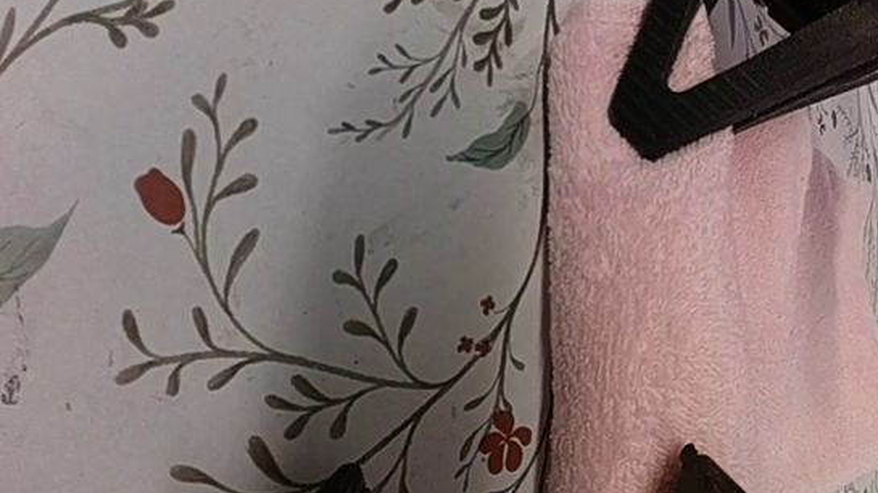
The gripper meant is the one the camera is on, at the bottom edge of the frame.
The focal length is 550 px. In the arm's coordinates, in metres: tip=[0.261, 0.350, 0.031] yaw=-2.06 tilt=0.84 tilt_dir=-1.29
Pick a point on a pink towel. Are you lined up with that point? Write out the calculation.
Pink towel: pixel (709, 292)
Spot straight below the gripper: (453, 454)
Offset right in the picture ≈ 0.046 m
Offset up in the picture ≈ 0.035 m
Picture right, in the arm's axes = (cos(yaw), sin(yaw)) = (cos(-2.06), sin(-2.06)) = (-0.470, -0.883)
Picture up, in the arm's axes = (-sin(yaw), cos(yaw)) = (0.883, -0.470)
Move = offset right · picture right + offset up · picture up = 0.046 · (-0.470, -0.883) + 0.035 · (0.883, -0.470) = (0.009, -0.057) m
New position = tip + move = (0.261, 0.350) + (0.009, -0.057) = (0.270, 0.293) m
Distance to move = √(0.009² + (-0.057)²) = 0.058 m
Lined up (within 0.02 m)? 0.058 ≥ 0.02, so no
